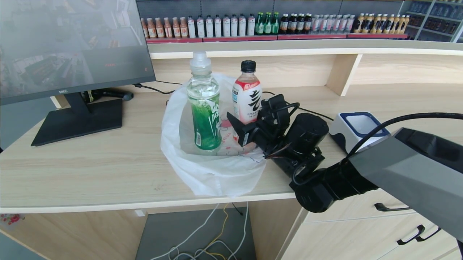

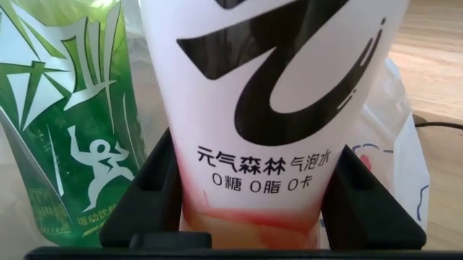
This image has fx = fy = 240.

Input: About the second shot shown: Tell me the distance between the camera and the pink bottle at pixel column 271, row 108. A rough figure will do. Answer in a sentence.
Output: From where the picture was taken, the pink bottle at pixel column 271, row 108 is about 5 centimetres away.
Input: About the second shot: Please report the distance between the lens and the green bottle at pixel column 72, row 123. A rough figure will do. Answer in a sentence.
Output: In camera coordinates, the green bottle at pixel column 72, row 123 has a depth of 10 centimetres.
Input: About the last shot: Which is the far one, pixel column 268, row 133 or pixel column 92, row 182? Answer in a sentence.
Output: In terms of distance to the camera, between pixel column 268, row 133 and pixel column 92, row 182 the larger belongs to pixel column 92, row 182.
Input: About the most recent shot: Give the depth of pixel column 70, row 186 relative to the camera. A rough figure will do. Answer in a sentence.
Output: Pixel column 70, row 186 lies at roughly 11 centimetres from the camera.
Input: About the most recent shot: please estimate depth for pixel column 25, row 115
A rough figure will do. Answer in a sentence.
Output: Looking through the camera, pixel column 25, row 115 is about 9 centimetres away.
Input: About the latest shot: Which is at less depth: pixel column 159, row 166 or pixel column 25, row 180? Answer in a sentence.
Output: Depth-wise, of pixel column 159, row 166 and pixel column 25, row 180, the nearer is pixel column 159, row 166.
